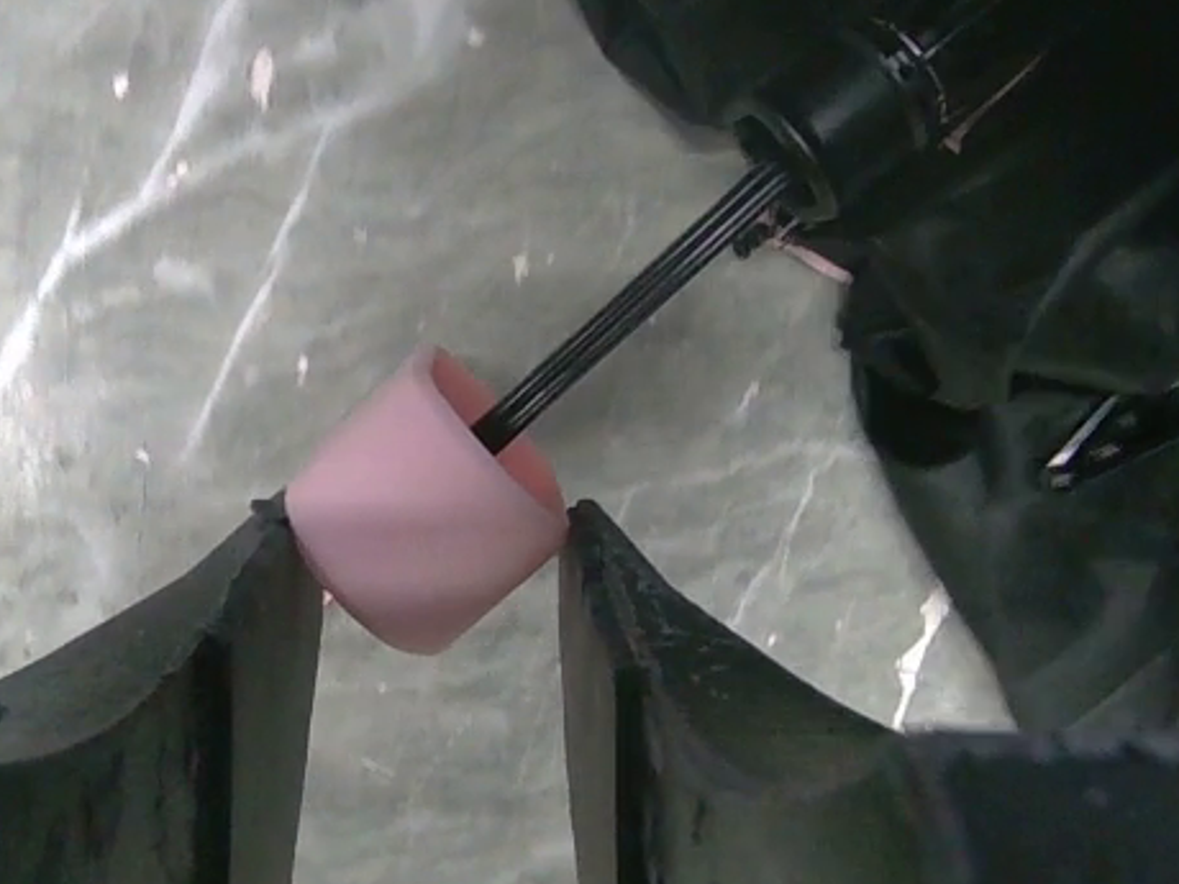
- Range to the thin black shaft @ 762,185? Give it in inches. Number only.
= 5.2
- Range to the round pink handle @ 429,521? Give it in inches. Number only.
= 5.2
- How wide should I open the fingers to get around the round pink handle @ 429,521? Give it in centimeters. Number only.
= 2.6
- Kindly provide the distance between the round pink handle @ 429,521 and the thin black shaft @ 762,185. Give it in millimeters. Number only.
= 56
